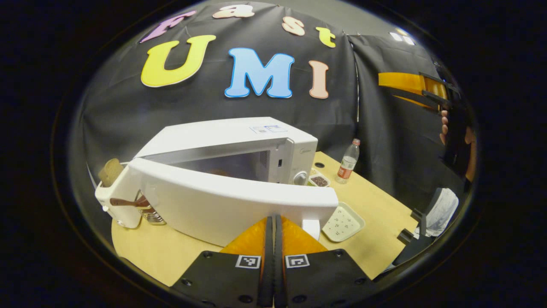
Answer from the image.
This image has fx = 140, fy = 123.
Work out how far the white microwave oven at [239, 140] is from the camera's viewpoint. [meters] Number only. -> 0.275
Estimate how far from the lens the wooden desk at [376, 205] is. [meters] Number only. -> 0.441
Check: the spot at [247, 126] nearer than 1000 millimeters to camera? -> Yes.
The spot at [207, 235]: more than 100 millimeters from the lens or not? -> Yes.
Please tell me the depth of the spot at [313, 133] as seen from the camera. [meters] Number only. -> 0.827
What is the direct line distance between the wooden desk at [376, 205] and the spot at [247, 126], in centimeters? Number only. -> 63.5
